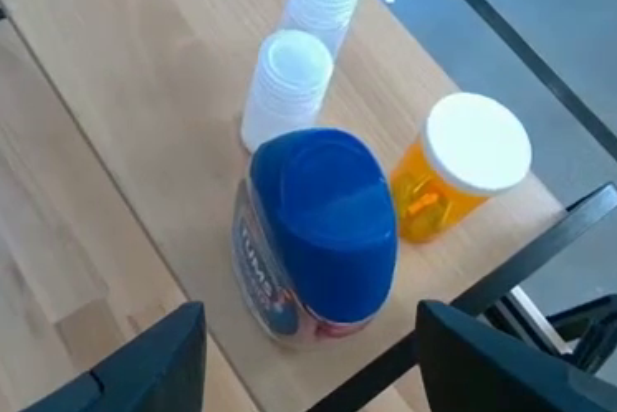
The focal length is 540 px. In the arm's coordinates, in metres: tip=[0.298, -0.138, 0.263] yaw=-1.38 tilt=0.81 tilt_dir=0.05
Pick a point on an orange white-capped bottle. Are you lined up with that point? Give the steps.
Orange white-capped bottle: at (467, 164)
Where the gripper would land if it went straight down: (247, 405)
Error right in the image ≈ 0.076 m
Error up in the image ≈ 0.083 m
Image right, in the arm's axes = (cos(yaw), sin(yaw)) = (cos(-1.38), sin(-1.38)) = (0.190, -0.982)
Image up, in the arm's axes = (-sin(yaw), cos(yaw)) = (0.982, 0.190)
Move = error right * image right + error up * image up = 0.076 * (0.190, -0.982) + 0.083 * (0.982, 0.190) = (0.096, -0.059) m
Target = tip + move = (0.298, -0.138) + (0.096, -0.059) = (0.394, -0.197) m
Distance to move = sqrt(0.096^2 + (-0.059)^2) = 0.113 m
Lined up (within 0.02 m)? 0.113 >= 0.02, so no
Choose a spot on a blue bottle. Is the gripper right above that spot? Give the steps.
Blue bottle: at (318, 255)
Where the gripper would land if it went straight down: (247, 405)
Error right in the image ≈ 0.010 m
Error up in the image ≈ 0.032 m
Image right, in the arm's axes = (cos(yaw), sin(yaw)) = (cos(-1.38), sin(-1.38)) = (0.190, -0.982)
Image up, in the arm's axes = (-sin(yaw), cos(yaw)) = (0.982, 0.190)
Move = error right * image right + error up * image up = 0.010 * (0.190, -0.982) + 0.032 * (0.982, 0.190) = (0.033, -0.004) m
Target = tip + move = (0.298, -0.138) + (0.033, -0.004) = (0.331, -0.142) m
Distance to move = sqrt(0.033^2 + (-0.004)^2) = 0.033 m
Lined up (within 0.02 m)? 0.033 >= 0.02, so no
